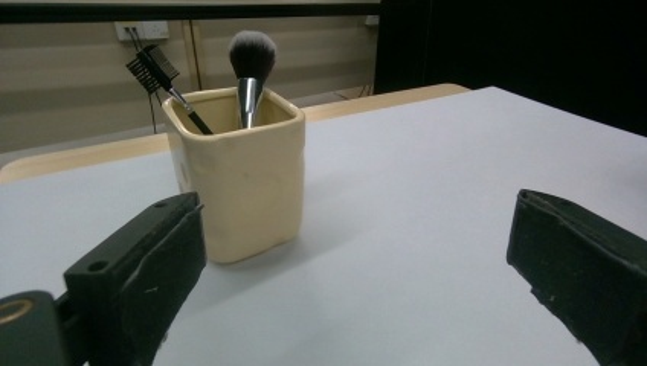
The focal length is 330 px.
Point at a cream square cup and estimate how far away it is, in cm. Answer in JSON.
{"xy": [237, 163], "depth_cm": 20.4}
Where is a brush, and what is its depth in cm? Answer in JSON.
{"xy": [252, 48], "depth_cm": 24.3}
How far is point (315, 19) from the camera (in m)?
1.581
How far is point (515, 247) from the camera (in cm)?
8.9
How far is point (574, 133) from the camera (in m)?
0.497
